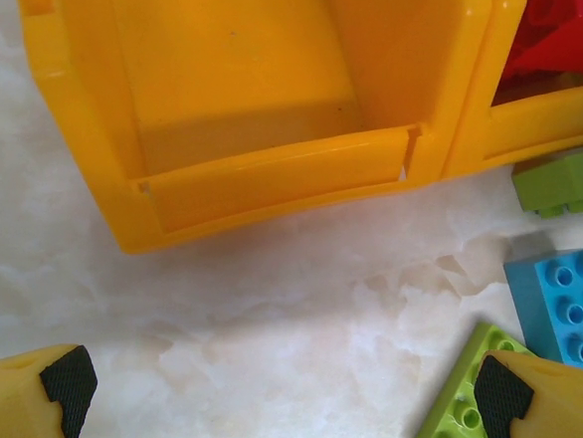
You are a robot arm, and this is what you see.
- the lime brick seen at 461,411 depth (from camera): 16.2 centimeters
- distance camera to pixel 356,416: 16.4 centimeters
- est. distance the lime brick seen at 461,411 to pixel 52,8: 19.4 centimeters
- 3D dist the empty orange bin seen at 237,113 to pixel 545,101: 12.3 centimeters
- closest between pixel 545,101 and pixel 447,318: pixel 545,101
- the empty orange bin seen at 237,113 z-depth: 17.2 centimeters
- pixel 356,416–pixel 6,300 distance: 14.8 centimeters
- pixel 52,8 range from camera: 8.8 centimeters
